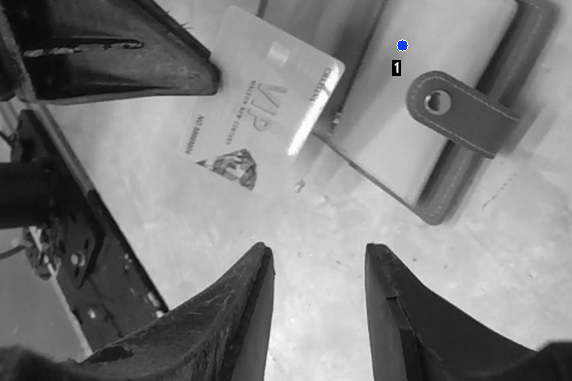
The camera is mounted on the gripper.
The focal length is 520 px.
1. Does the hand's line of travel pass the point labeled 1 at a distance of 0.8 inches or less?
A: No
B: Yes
A
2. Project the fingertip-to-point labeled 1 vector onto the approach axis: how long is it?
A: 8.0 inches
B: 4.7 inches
B
